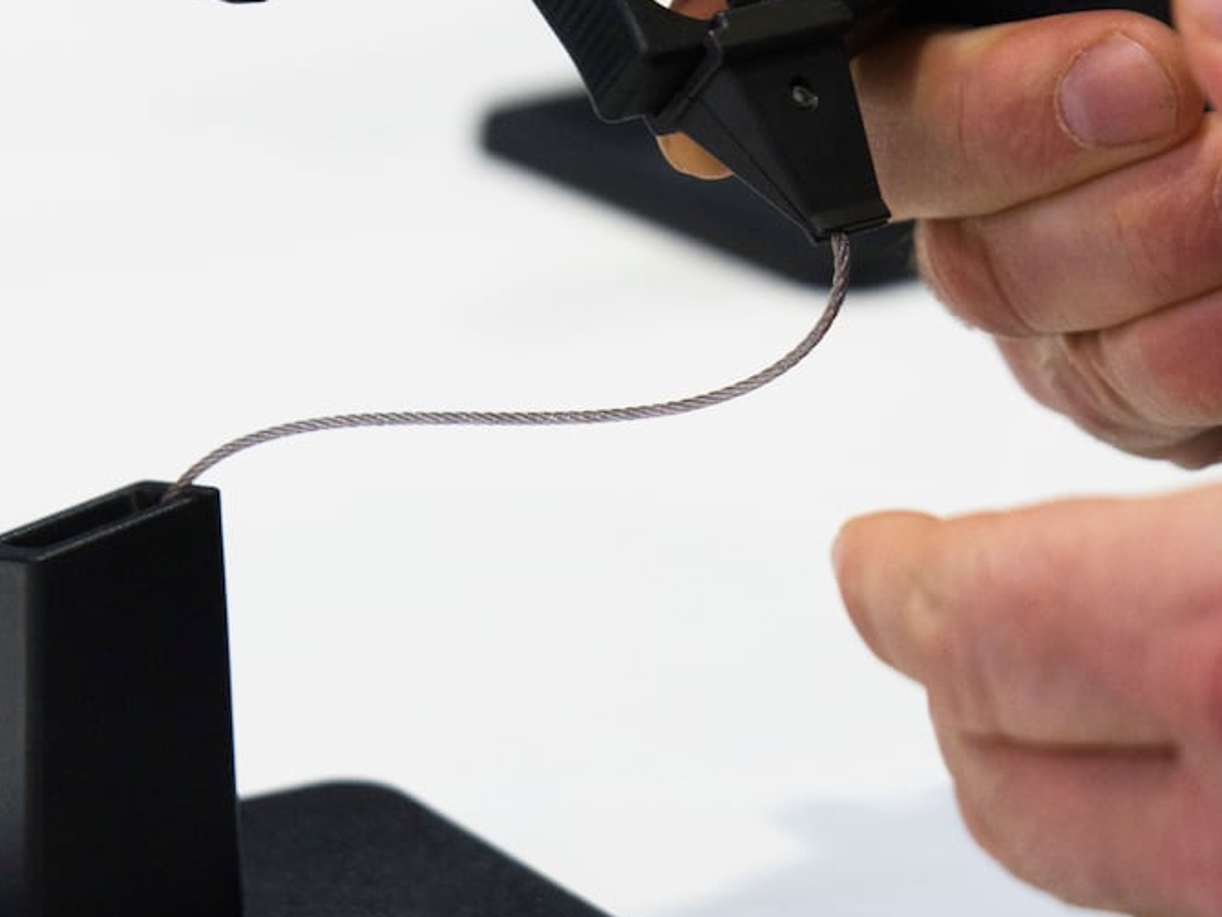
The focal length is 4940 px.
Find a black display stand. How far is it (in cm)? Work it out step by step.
Position in the image: (678, 194)
Edge pixels: (484, 115), (906, 282)
Apparent span = √((906 − 484)² + (282 − 115)²) = 454 px
Physical span ≈ 6.4 cm
Distance from the camera = focal length × physical span / apparent span = 4940 × 6.4 / 454 = 69.6 cm
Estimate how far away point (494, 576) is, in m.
0.617
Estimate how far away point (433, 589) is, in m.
0.615
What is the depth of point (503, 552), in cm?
62.1
